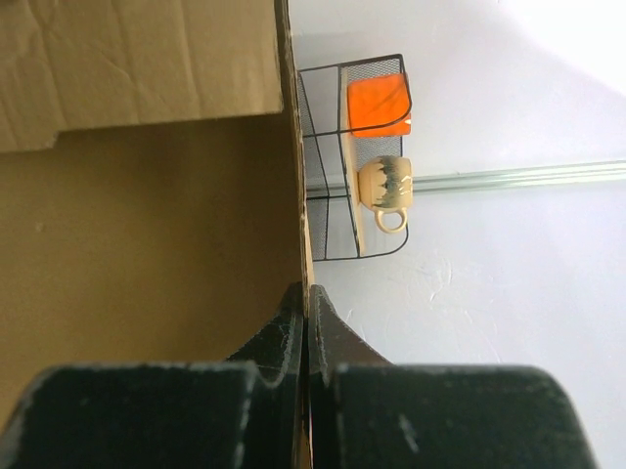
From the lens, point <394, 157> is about 65.4 cm away.
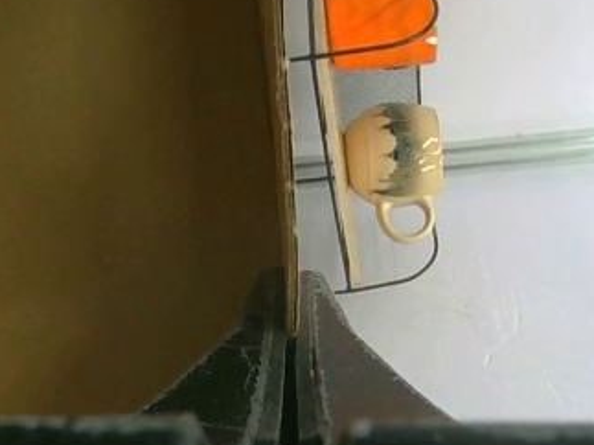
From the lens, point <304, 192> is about 82.8 cm away.
